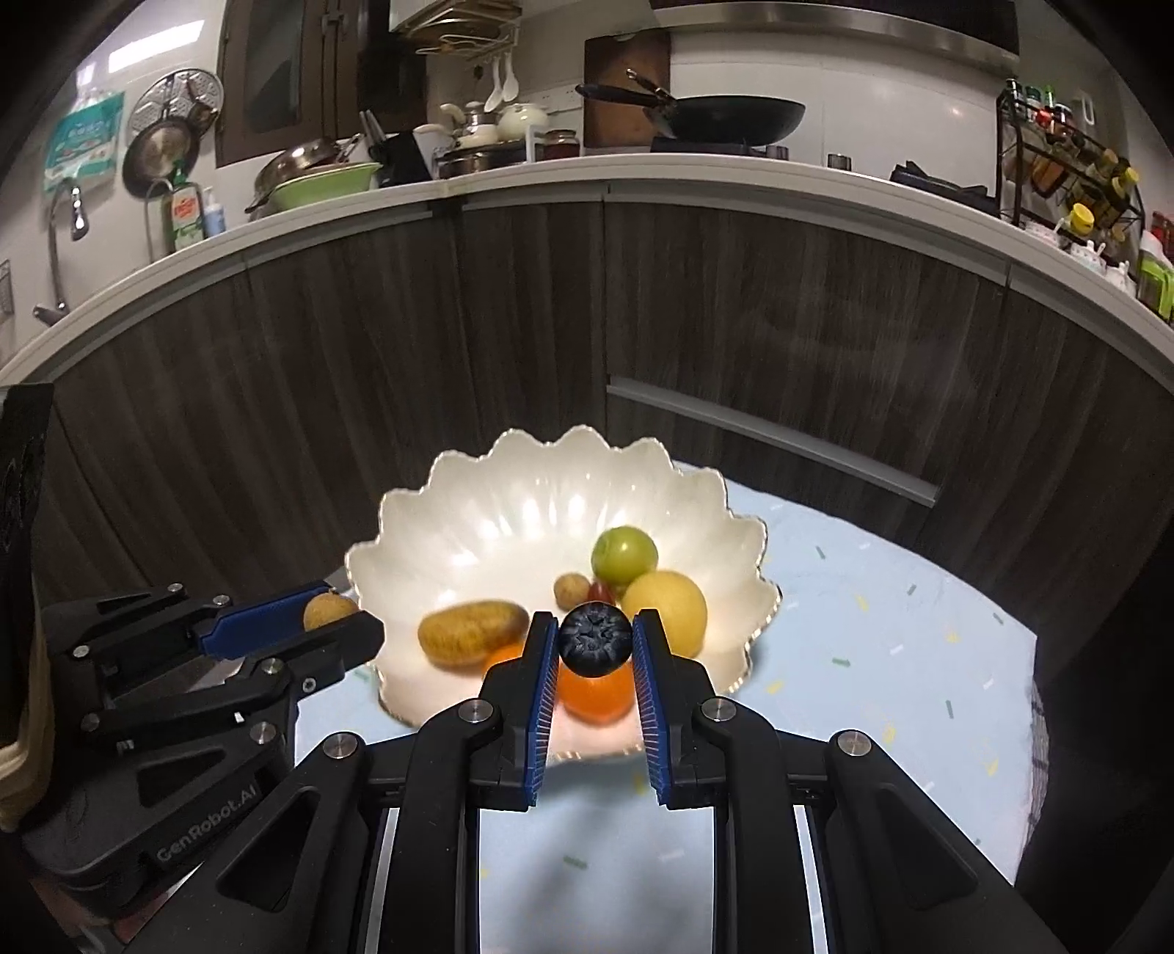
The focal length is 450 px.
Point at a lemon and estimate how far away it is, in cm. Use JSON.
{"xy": [666, 591], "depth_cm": 27.1}
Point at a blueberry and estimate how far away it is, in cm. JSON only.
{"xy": [596, 630], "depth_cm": 11.7}
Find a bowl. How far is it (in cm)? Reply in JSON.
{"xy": [495, 525], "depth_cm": 37.8}
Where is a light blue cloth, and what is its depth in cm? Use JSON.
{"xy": [882, 643], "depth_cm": 28.6}
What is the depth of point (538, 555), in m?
0.369
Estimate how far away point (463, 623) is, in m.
0.263
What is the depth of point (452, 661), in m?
0.263
